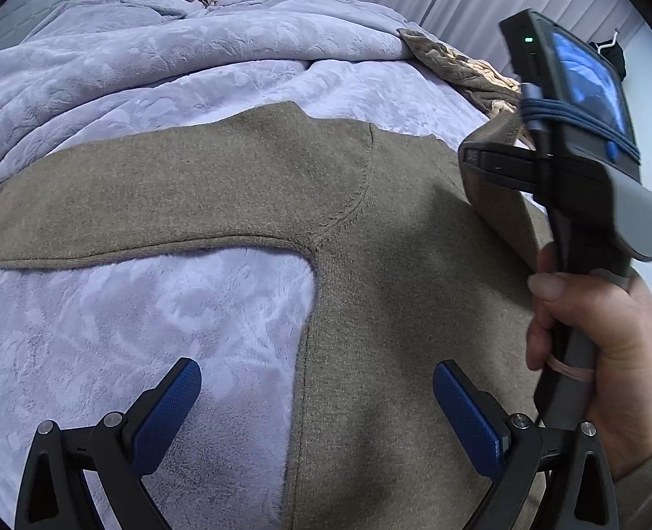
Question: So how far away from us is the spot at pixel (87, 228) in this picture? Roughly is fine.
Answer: Maybe 142 millimeters.

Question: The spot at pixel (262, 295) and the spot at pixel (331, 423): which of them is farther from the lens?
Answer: The spot at pixel (262, 295), by depth.

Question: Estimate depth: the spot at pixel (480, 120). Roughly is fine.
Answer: Maybe 458 millimeters.

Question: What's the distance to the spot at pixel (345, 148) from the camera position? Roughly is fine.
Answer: 254 millimeters.

